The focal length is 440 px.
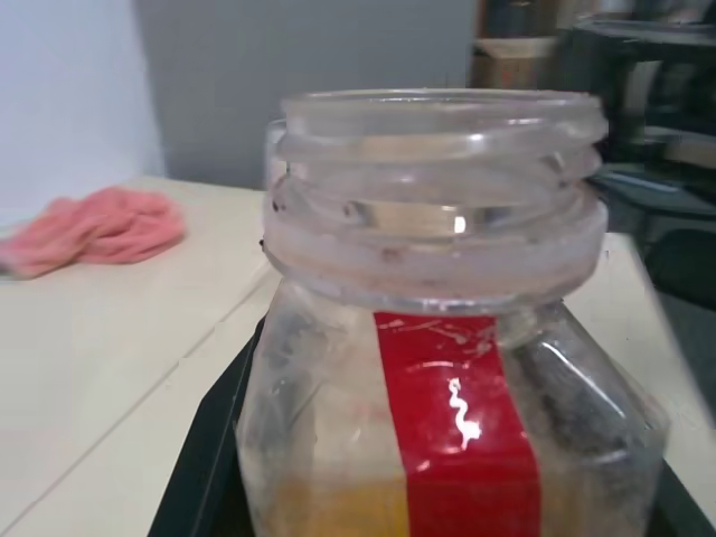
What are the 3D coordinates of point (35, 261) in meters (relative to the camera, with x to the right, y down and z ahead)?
(-0.354, -0.011, 0.475)

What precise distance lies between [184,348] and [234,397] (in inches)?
13.20

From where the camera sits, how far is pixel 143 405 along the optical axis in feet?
1.050

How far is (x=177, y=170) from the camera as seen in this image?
0.842 metres

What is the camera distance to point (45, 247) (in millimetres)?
489

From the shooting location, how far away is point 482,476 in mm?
66

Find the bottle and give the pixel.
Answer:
(449,336)

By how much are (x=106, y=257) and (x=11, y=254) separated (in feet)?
0.305

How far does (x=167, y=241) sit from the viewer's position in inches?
20.99

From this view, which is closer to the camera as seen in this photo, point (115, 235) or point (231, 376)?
point (231, 376)

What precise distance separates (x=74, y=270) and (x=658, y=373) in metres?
0.594

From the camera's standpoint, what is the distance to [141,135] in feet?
2.584

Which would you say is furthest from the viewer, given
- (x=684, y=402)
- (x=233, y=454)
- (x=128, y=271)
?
(x=128, y=271)

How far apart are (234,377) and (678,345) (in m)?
0.454

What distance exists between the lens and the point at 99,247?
50.5cm

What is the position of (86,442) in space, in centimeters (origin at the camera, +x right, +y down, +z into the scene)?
(-18.2, 11.4, 29.0)

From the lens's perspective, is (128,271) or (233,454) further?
(128,271)

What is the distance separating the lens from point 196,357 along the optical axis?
1.203 ft
